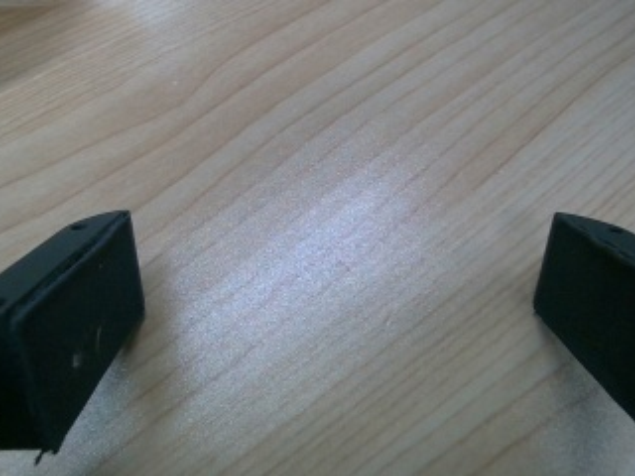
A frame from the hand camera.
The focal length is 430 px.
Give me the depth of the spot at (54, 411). 6.3 cm
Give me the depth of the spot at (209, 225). 10.5 cm
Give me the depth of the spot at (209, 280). 9.9 cm
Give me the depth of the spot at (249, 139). 11.5 cm
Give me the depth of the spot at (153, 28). 13.0 cm
